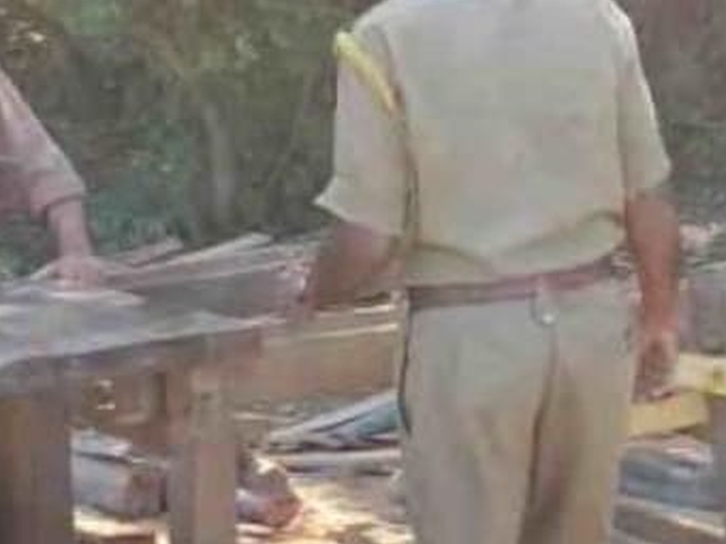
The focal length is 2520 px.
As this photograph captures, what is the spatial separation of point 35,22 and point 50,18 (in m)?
0.72

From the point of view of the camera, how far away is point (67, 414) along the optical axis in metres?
5.36

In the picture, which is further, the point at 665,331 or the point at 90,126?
the point at 90,126

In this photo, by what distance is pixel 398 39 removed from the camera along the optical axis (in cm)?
452

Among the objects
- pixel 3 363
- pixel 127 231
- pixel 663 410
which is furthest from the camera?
pixel 127 231

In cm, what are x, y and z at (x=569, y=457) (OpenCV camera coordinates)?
(38, 35, 467)

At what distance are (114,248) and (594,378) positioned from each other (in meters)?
10.2

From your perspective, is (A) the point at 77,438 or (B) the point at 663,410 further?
(A) the point at 77,438

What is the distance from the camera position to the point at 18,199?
601 cm

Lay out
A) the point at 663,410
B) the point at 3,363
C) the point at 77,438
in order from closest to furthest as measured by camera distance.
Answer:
the point at 3,363, the point at 663,410, the point at 77,438

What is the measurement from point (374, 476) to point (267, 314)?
2.82 meters

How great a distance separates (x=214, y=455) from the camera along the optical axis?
488cm

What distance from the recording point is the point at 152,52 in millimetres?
14422

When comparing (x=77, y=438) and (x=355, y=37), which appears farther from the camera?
(x=77, y=438)

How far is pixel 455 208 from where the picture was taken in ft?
14.9

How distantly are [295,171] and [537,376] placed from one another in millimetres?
10720

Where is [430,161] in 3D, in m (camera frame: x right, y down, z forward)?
(0.12, -0.20, 4.52)

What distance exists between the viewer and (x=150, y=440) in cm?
505

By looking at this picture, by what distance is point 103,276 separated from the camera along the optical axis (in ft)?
18.7

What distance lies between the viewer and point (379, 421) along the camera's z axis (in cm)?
904

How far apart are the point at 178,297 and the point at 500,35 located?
4.42 ft

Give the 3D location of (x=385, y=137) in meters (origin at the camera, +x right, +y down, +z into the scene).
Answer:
(0.04, -0.24, 4.51)

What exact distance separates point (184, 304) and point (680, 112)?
11211 millimetres
